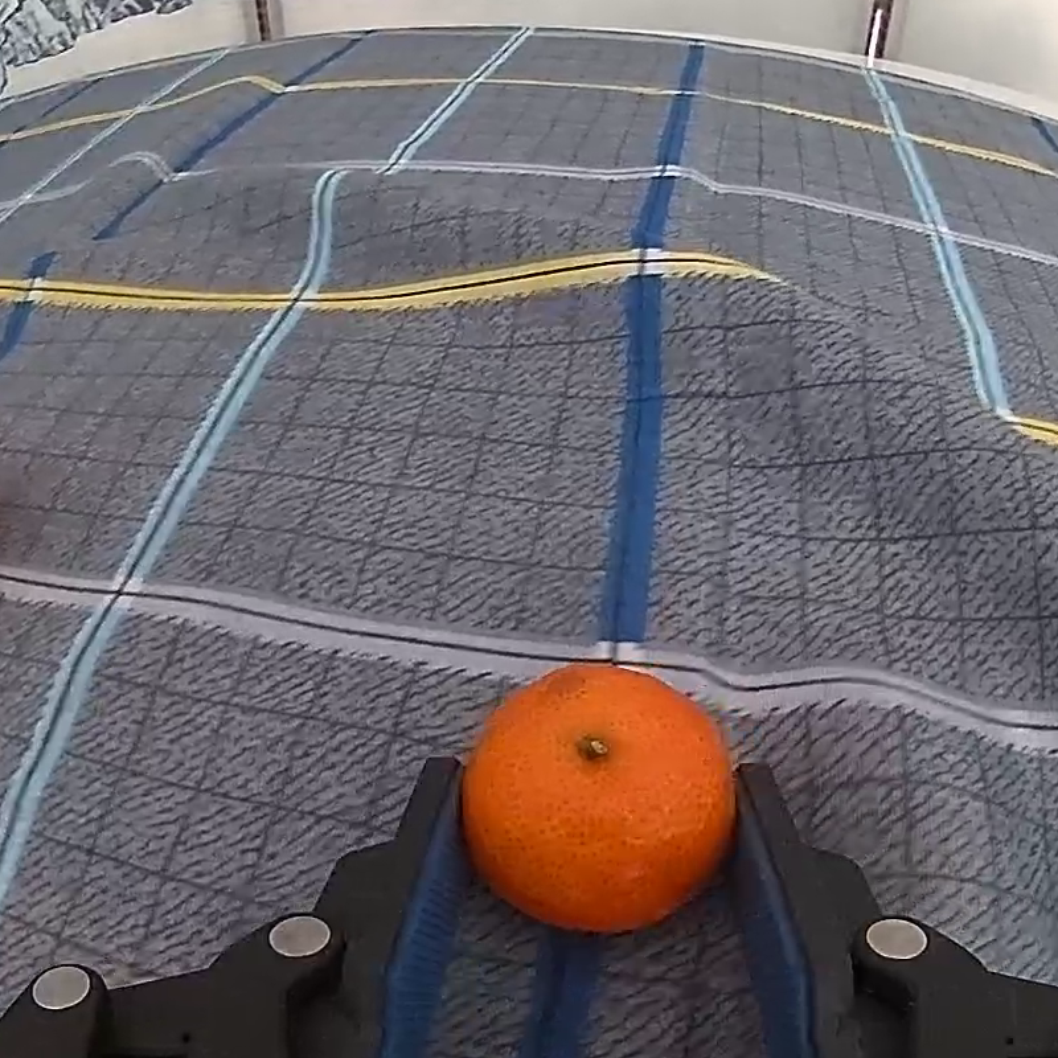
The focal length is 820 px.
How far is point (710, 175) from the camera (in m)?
0.276
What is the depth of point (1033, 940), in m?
0.105
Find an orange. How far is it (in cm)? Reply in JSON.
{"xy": [601, 786], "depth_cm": 10.1}
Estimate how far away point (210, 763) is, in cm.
13.0
